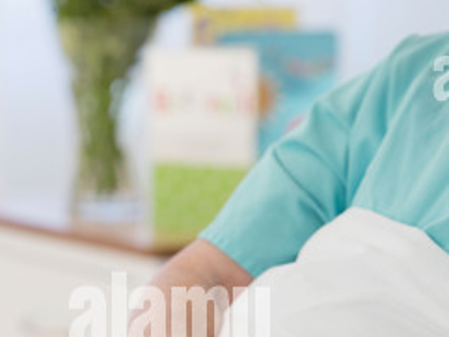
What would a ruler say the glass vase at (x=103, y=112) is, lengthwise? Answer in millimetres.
about 247 millimetres
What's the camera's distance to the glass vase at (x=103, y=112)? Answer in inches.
about 95.8 inches
